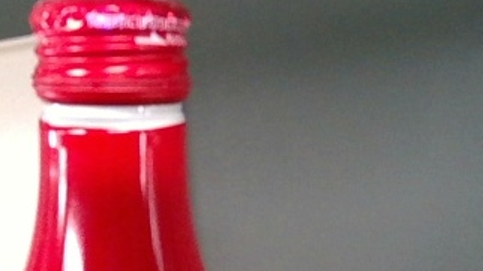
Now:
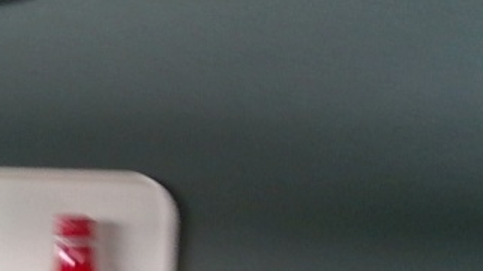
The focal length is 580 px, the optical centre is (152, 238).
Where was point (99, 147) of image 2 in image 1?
out of view
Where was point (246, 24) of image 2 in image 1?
out of view
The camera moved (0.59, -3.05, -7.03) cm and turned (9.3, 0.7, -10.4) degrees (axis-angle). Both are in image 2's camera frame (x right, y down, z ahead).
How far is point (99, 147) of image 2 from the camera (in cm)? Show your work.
Match in image 1: out of view, so can't triangulate
Depth by eye ≈ 47.6 cm
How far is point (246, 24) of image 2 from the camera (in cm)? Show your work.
Match in image 1: out of view, so can't triangulate
Depth by eye ≈ 45.1 cm
